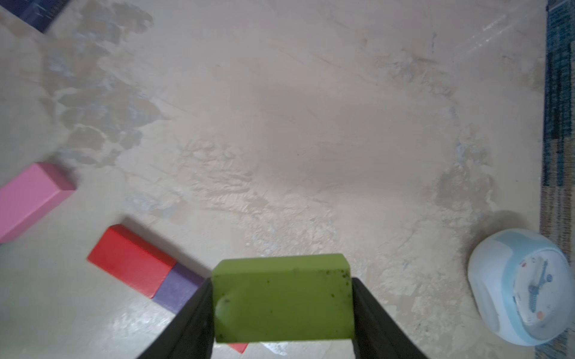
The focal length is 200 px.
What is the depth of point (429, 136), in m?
0.24
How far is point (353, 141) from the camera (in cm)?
22.4
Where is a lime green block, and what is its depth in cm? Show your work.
Pixel: (280, 298)
Opposite edges: (213, 302), (352, 295)
Span in the image = sqrt((352 - 213)^2 + (302 - 295)^2) = 139 px
Actual span ≈ 5.8 cm
Distance from the camera = focal length * actual span / span in the image = 200 * 5.8 / 139 = 8.3 cm
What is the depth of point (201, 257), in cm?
19.4
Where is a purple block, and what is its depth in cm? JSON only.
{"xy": [180, 284], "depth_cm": 17.6}
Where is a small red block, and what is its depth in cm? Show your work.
Pixel: (122, 253)
Opposite edges: (100, 239), (163, 280)
Span in the image = sqrt((163 - 100)^2 + (280 - 239)^2) = 75 px
Actual span ≈ 6.1 cm
Distance from the camera = focal length * actual span / span in the image = 200 * 6.1 / 75 = 16.3 cm
